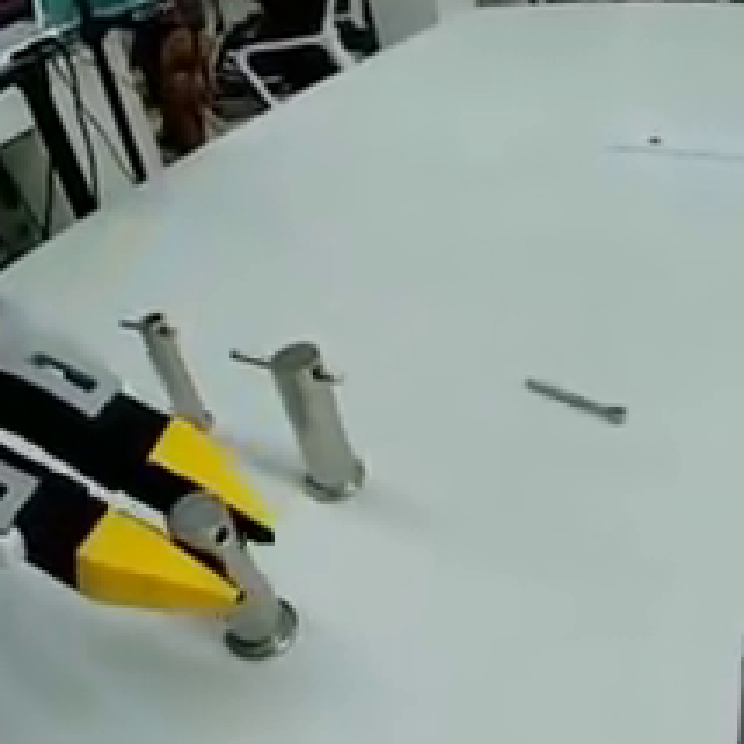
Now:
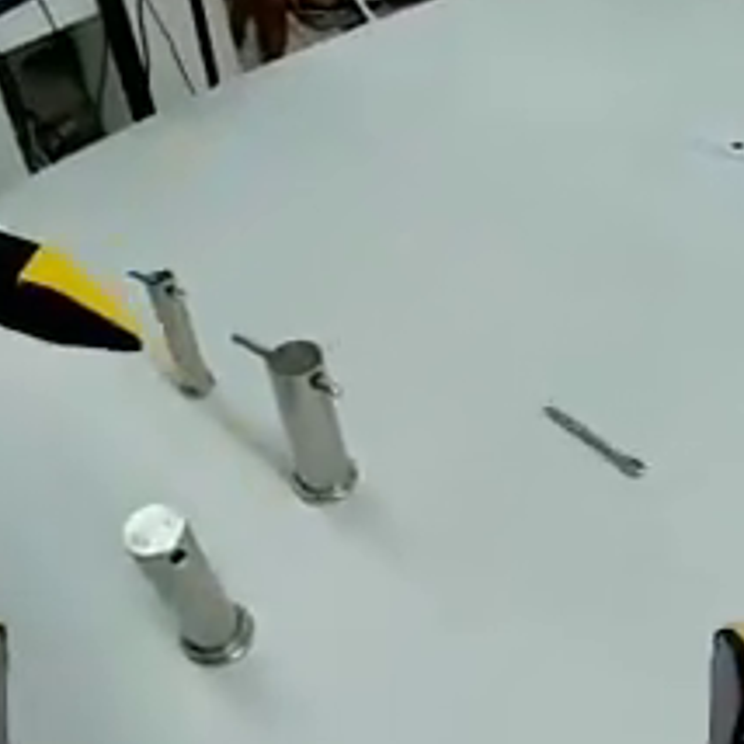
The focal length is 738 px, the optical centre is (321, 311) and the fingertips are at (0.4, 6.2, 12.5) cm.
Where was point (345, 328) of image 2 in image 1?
[329, 350]
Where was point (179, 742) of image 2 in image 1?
[231, 736]
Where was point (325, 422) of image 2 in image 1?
[329, 416]
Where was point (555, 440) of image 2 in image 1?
[541, 407]
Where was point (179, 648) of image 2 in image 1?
[224, 645]
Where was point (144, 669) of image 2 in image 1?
[192, 668]
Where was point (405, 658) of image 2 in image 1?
[442, 616]
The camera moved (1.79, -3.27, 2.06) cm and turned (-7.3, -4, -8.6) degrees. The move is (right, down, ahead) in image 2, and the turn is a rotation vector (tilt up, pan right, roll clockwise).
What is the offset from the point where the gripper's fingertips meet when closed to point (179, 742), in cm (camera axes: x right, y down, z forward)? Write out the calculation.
Match in image 1: (231, 736)
Lens distortion: too large to triangulate
Depth ≈ 20.1 cm
Right of the camera ≈ -4.5 cm
Down from the camera ≈ 13.6 cm
Offset = (right, down, depth) - fingertips = (-4.5, 13.6, 20.1) - (0.4, 6.2, 12.5) = (-4.9, 7.4, 7.6) cm
Is that point where the fingertips would close? no
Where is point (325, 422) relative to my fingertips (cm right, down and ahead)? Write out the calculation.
Match in image 1: (329, 416)
Lens distortion: small
Without the rotation = (329, 416) rotated by (7.3, 4, 8.6) degrees = (372, 326)
Shift in y = 326 - 422 = -96 px
Pixels from centre = 326 - 311 = 15 px
Depth = (focal length · move down - pixels from centre · move ahead) / shift = (738 · (-3.27) - 15 · 2.06) / (-96) = (-2413.26 - 30.9) / (-96) = -2444.16 / (-96) = 25.5 cm
Right of the camera = (x - centre x) · depth / focal length = (325 - 321) · 25.5 / 738 = 0.1 cm
Down from the camera = (y - centre y) · depth / focal length = (422 - 311) · 25.5 / 738 = 3.8 cm
Offset = (right, down, depth) - fingertips = (0.1, 3.8, 25.5) - (0.4, 6.2, 12.5) = (-0.3, -2.4, 13.0) cm
Is that point where the fingertips would close? no
